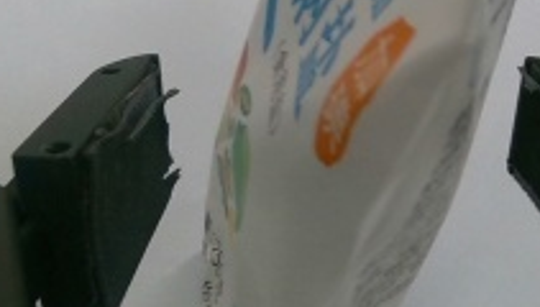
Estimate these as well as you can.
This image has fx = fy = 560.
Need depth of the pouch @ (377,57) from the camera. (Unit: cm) 7.1 cm, roughly.
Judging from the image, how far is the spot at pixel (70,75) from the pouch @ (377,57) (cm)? Just about 16.1 cm.
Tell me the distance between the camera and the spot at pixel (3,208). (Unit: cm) 7.3 cm from the camera.
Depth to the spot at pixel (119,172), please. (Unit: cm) 8.5 cm from the camera.
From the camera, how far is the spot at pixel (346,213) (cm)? Somewhere near 8.1 cm.
